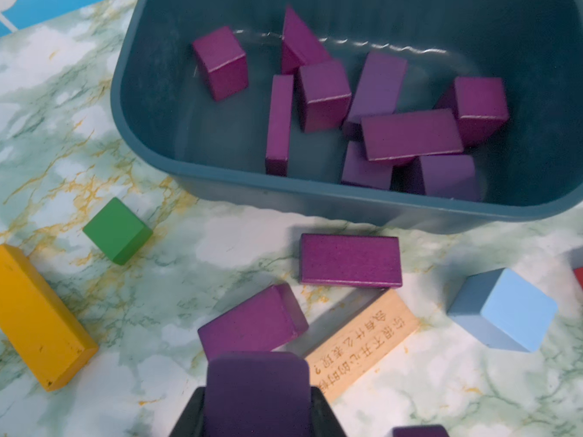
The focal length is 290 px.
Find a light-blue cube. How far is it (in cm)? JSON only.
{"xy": [501, 308], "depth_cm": 15.0}
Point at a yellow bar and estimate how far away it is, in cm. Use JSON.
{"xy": [46, 334], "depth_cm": 17.1}
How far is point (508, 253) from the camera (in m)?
0.186
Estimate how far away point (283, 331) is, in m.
0.160
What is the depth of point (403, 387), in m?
0.169
